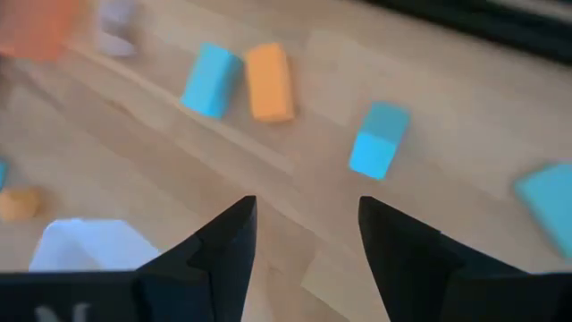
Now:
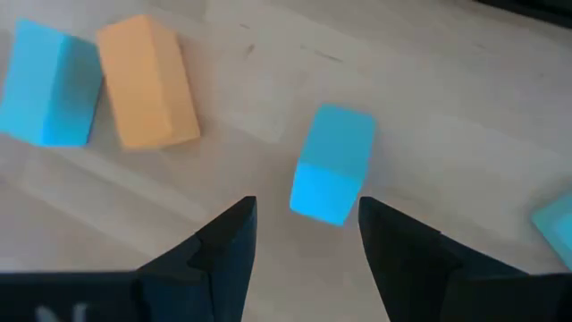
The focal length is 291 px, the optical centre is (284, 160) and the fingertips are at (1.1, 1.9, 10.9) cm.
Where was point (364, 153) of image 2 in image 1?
[399, 129]
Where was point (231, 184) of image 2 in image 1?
[312, 149]
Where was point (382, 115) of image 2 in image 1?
[414, 110]
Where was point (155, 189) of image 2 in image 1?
[262, 150]
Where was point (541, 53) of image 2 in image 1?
[526, 76]
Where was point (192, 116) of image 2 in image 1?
[291, 105]
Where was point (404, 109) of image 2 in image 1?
[429, 107]
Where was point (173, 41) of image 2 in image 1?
[287, 59]
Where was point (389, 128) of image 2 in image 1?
[418, 118]
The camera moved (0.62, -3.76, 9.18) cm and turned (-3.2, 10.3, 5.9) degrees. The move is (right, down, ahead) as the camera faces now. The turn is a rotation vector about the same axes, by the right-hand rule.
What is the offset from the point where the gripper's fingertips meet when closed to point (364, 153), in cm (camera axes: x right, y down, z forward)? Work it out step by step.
Match in image 1: (399, 129)
Lens distortion: small
Corrected for the turn = (399, 129) rotated by (3.2, -10.3, -5.9) degrees = (338, 106)
Shift in y = 106 - 153 = -47 px
Pixels from centre = 106 - 160 = -54 px
Depth = (focal length * move down - pixels from centre * move ahead) / shift = (291 * (-3.76) - (-54) * 9.18) / (-47) = (-1094.16 - (-495.72)) / (-47) = -598.44 / (-47) = 12.7 cm
Right of the camera = (x - centre x) * depth / focal length = (364 - 284) * 12.7 / 291 = 3.5 cm
Down from the camera = (y - centre y) * depth / focal length = (153 - 160) * 12.7 / 291 = -0.3 cm
Offset = (right, down, depth) - fingertips = (3.5, -0.3, 12.7) - (1.1, 1.9, 10.9) = (2.4, -2.2, 1.8) cm
Between the fingers? no
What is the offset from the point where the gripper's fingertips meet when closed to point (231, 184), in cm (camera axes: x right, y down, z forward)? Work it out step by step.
Match in image 1: (312, 149)
Lens distortion: small
Corrected for the turn = (312, 149) rotated by (3.2, -10.3, -5.9) degrees = (258, 133)
Shift in y = 133 - 184 = -51 px
Pixels from centre = 133 - 160 = -27 px
Depth = (focal length * move down - pixels from centre * move ahead) / shift = (291 * (-3.76) - (-27) * 9.18) / (-51) = (-1094.16 - (-247.86)) / (-51) = -846.3 / (-51) = 16.6 cm
Right of the camera = (x - centre x) * depth / focal length = (231 - 284) * 16.6 / 291 = -3.0 cm
Down from the camera = (y - centre y) * depth / focal length = (184 - 160) * 16.6 / 291 = 1.4 cm
Offset = (right, down, depth) - fingertips = (-3.0, 1.4, 16.6) - (1.1, 1.9, 10.9) = (-4.1, -0.5, 5.7) cm
Between the fingers? no
